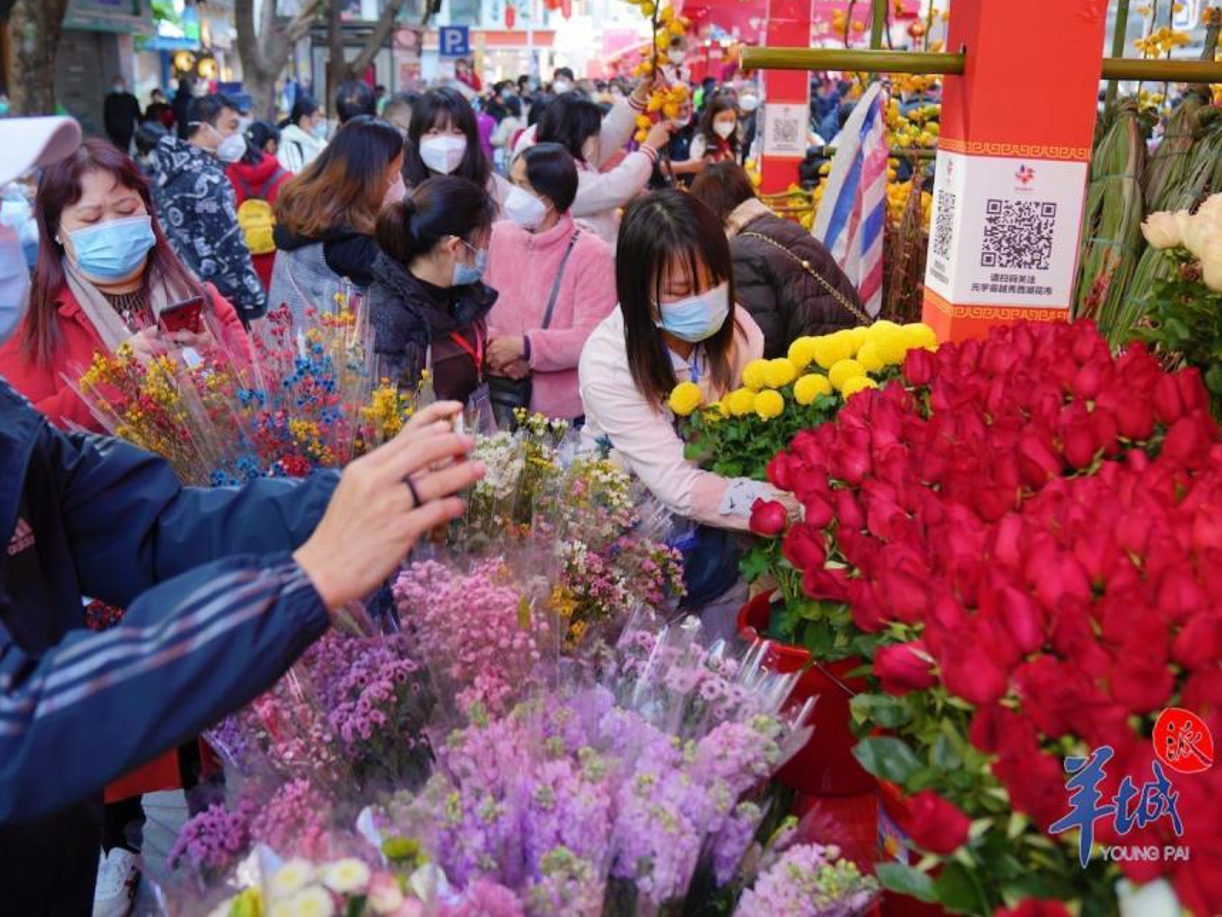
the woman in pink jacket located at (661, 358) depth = 2.32 metres.
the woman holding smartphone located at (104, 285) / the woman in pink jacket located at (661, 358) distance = 0.84 metres.
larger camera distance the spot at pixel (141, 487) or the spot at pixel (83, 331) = The spot at pixel (83, 331).
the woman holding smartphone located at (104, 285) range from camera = 2.57 metres.
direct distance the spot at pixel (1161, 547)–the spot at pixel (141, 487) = 0.95 metres.
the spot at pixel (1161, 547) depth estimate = 1.50 metres.
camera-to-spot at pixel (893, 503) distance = 1.68 metres.
